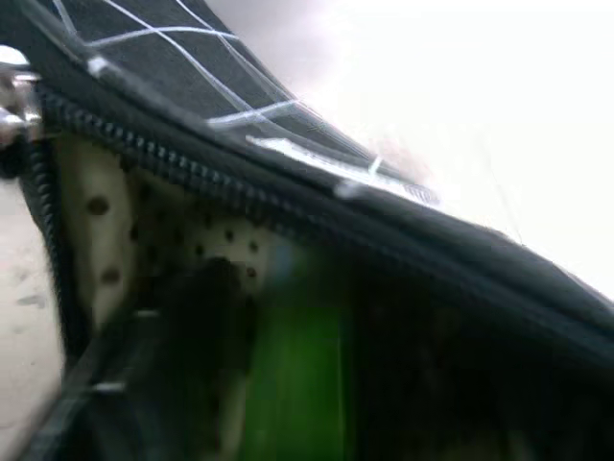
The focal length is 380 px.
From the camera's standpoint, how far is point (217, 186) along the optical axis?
0.060 metres

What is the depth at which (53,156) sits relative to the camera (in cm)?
5.7

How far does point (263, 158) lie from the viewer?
61 mm

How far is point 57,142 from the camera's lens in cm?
5.7

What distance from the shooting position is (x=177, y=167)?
61 millimetres

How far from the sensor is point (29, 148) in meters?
0.054
